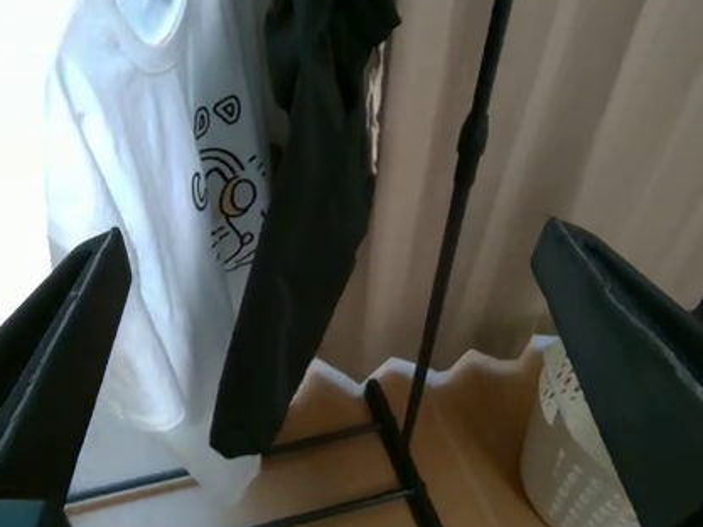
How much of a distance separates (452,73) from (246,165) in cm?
39.0

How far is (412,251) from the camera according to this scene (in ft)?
3.569

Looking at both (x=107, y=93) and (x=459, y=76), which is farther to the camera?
(x=459, y=76)

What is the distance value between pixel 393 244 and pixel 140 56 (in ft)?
2.274

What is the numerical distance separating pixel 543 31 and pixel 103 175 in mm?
703

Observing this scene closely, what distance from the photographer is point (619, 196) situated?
3.696 feet

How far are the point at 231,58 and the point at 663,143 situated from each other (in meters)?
0.873

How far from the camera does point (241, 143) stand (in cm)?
62.6

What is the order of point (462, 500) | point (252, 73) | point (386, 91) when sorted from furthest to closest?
point (462, 500) > point (386, 91) > point (252, 73)

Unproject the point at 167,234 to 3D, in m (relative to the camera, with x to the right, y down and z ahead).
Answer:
(-0.173, -0.027, 0.495)

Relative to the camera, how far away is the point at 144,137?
1.421 ft

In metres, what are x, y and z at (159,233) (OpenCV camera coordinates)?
(-0.175, -0.028, 0.479)

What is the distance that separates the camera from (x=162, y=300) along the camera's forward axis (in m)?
0.509

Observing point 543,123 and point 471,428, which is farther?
point 471,428

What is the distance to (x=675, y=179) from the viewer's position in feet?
3.791

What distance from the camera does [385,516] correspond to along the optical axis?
118.1cm

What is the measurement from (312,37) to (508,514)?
3.713 ft

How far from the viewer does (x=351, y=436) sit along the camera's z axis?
1.298 metres

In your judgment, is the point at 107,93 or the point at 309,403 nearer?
the point at 107,93

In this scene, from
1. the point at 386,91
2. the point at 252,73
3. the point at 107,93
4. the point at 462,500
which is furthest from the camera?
the point at 462,500

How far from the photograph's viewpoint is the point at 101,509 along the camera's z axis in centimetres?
112.8

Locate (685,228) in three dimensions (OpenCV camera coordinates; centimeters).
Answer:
(73.8, -7.9, 128.9)

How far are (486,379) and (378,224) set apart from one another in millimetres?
664
